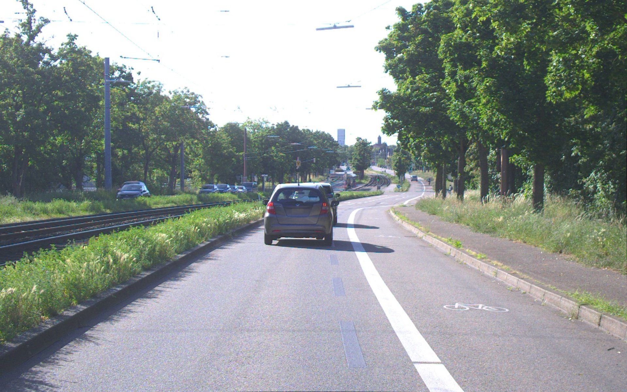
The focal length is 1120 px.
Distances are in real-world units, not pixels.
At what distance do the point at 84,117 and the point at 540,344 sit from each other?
5538 centimetres

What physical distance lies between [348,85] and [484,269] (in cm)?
5187

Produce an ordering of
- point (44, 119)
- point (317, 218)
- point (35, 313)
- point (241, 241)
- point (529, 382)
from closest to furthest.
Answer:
point (529, 382) < point (35, 313) < point (317, 218) < point (241, 241) < point (44, 119)

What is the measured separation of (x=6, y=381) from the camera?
844 cm

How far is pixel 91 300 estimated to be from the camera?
12.5 m

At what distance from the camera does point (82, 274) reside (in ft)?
41.8

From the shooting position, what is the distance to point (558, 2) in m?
19.3

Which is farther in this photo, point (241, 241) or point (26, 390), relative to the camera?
point (241, 241)

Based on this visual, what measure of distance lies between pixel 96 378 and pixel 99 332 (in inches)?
105

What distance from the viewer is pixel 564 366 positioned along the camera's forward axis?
9557mm

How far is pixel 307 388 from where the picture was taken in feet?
27.0

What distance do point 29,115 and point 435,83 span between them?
23.8m

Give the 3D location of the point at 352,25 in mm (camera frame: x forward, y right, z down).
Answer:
(46885, 1719, -6905)

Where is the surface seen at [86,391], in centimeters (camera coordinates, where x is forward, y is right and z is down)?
(801, -161, 142)

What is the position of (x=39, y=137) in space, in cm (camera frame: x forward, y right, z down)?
(6314, -1534, -305)

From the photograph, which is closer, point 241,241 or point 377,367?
point 377,367

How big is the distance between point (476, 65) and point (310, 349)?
21.9m

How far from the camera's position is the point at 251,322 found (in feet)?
39.1

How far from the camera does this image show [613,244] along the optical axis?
21570 mm

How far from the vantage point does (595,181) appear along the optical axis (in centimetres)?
4835

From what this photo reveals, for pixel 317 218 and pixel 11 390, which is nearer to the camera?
pixel 11 390

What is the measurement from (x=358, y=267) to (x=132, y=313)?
803cm

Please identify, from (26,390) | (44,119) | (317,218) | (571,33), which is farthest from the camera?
(44,119)
